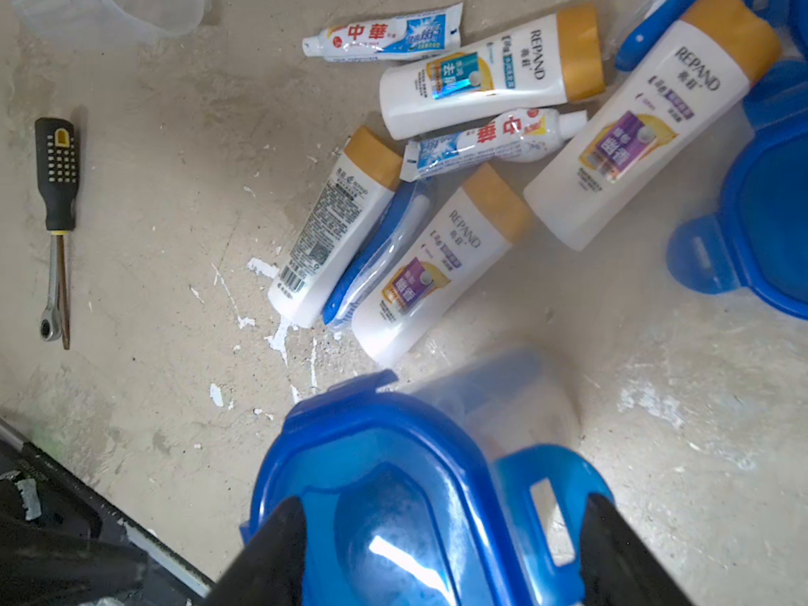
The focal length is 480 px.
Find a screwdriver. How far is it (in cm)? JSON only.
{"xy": [57, 173], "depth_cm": 40.8}
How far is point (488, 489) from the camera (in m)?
0.12
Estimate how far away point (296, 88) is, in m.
0.33
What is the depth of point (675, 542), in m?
0.23
